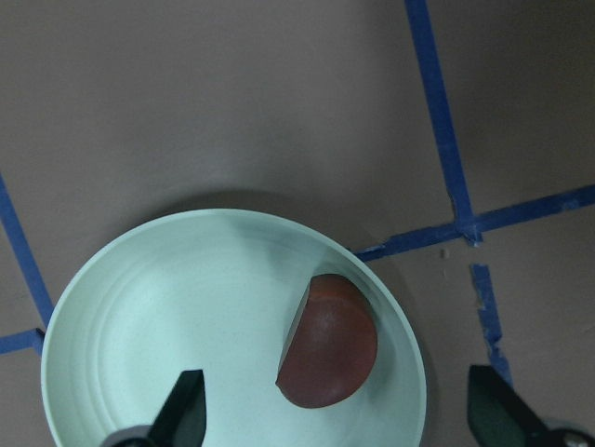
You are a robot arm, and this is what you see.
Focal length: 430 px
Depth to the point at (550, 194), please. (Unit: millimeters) It's about 220 millimeters away.
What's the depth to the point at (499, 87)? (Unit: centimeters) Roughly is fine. 21 centimeters or so.
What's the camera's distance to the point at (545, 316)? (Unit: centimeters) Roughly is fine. 23 centimeters, roughly.
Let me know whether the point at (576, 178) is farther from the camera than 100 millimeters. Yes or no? Yes
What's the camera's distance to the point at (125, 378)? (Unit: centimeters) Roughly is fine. Close to 24 centimeters.
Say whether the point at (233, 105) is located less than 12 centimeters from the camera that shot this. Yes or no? No
